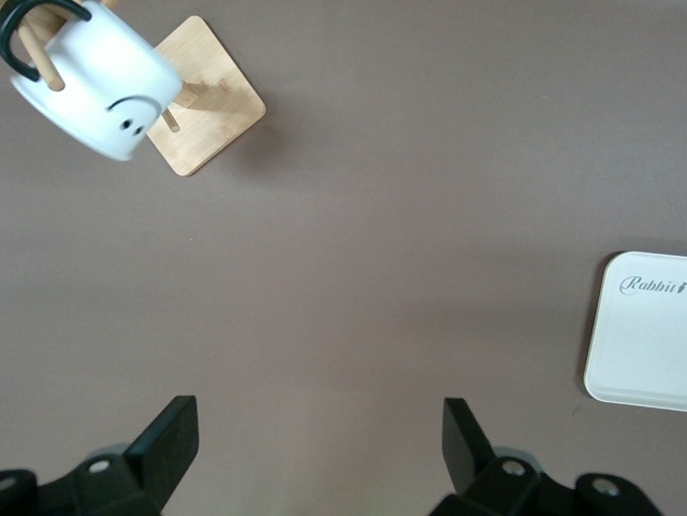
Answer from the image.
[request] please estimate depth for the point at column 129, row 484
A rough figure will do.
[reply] 10 cm
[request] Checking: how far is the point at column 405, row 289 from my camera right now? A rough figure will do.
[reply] 61 cm
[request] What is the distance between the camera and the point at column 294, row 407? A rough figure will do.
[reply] 65 cm
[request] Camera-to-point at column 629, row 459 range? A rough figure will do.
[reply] 62 cm
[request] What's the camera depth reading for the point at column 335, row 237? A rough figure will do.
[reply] 60 cm
